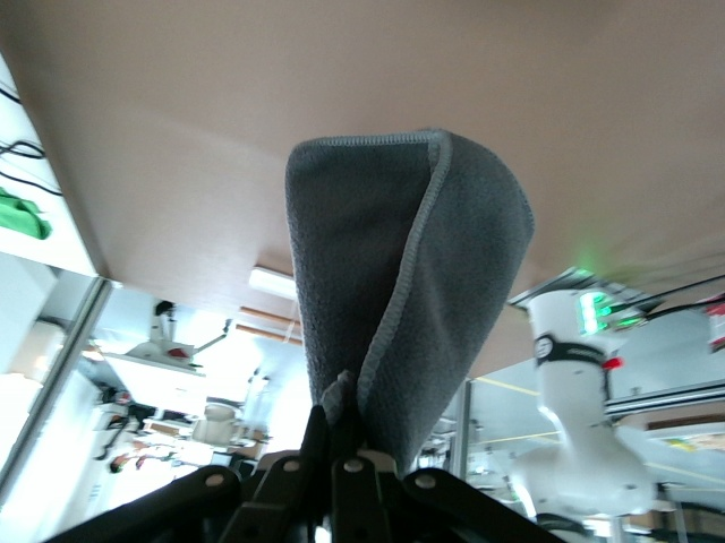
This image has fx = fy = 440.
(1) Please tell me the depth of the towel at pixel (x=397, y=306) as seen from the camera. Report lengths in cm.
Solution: Approximately 16.2 centimeters.
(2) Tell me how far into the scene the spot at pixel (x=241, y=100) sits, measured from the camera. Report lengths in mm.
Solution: 575 millimeters, roughly.
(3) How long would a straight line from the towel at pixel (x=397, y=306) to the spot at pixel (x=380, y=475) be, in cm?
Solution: 6.1 centimeters or so.
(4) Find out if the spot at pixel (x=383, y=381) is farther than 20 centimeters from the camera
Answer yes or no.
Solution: No.
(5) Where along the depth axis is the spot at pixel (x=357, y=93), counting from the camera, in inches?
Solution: Roughly 21.1 inches.
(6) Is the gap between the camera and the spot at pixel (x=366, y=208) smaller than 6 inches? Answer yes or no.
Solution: No.
